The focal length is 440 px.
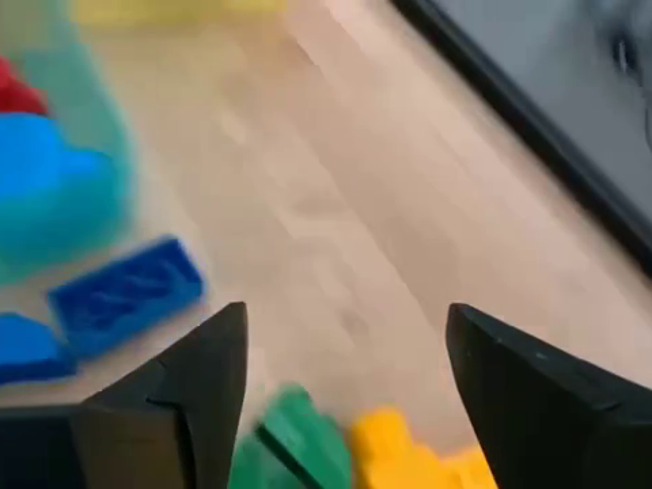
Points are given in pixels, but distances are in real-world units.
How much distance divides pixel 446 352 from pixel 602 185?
0.574 ft

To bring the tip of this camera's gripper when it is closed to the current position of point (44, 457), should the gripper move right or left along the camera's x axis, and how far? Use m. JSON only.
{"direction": "left", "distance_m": 0.030}

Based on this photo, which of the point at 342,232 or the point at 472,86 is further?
the point at 472,86

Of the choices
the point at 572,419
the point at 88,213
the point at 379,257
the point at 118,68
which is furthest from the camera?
the point at 118,68

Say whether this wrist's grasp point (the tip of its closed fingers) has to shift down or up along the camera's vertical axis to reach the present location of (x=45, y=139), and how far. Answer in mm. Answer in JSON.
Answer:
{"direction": "up", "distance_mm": 73}

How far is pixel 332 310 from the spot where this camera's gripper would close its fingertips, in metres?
0.131

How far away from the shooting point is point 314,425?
0.582 feet

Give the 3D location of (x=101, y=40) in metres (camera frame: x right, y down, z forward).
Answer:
(-0.161, -0.146, 0.309)

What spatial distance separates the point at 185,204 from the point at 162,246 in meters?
0.049

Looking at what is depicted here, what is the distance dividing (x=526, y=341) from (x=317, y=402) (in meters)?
0.148

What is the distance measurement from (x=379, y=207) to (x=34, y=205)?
188mm

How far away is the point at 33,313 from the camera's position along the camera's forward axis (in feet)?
0.676

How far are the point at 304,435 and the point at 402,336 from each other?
0.086 meters

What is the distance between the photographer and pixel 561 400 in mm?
67

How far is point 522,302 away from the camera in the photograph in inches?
10.48

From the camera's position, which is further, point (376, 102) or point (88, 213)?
point (376, 102)

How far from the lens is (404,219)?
281mm

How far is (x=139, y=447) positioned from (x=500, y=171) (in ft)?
1.038

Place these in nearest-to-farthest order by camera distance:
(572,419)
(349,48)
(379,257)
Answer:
(572,419) → (379,257) → (349,48)

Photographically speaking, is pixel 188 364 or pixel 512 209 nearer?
pixel 188 364

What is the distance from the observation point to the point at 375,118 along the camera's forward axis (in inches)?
12.72

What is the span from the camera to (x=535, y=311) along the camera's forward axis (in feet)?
0.869

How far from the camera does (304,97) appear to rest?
0.321 m

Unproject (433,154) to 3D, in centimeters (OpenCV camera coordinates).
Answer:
(7.6, -6.4, 31.6)

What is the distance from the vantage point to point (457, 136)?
33.0 cm

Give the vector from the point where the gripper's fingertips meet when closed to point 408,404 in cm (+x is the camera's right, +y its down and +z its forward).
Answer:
(3.4, 6.0, 11.2)

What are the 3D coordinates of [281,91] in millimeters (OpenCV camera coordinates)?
(-32, -110, 318)
